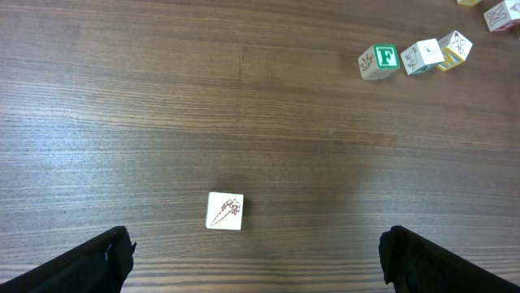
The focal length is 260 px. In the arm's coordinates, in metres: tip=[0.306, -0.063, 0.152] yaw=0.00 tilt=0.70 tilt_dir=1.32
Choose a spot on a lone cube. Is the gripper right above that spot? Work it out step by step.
Lone cube: at (225, 211)
Spot straight below the gripper: (227, 219)
Error right in the picture ~ -0.001 m
Error up in the picture ~ 0.007 m
Picture right, in the arm's axes = (cos(yaw), sin(yaw)) = (cos(0.00), sin(0.00)) = (1.000, 0.000)
Picture up, in the arm's axes = (-sin(yaw), cos(yaw)) = (0.000, 1.000)
Move = error right * picture right + error up * picture up = -0.001 * (1.000, 0.000) + 0.007 * (0.000, 1.000) = (-0.001, 0.007) m
New position = tip + move = (0.306, -0.063) + (-0.001, 0.007) = (0.305, -0.056) m
Distance to move = sqrt((-0.001)**2 + 0.007**2) = 0.007 m
Lined up (within 0.02 m)? 0.007 < 0.02, so yes
